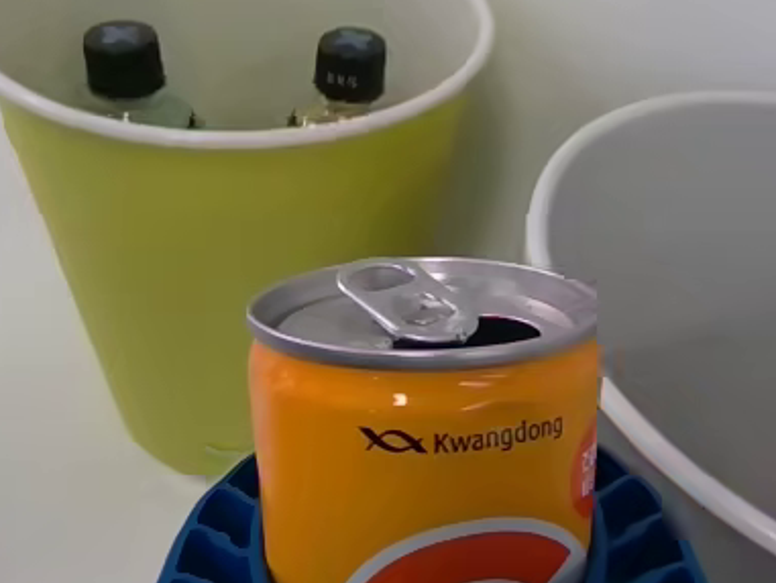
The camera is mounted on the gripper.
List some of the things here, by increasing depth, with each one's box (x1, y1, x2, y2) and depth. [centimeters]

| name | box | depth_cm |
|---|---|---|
| bottle with black cap | [79, 20, 202, 128] | 32.6 |
| bottle with black cap | [287, 26, 387, 126] | 33.7 |

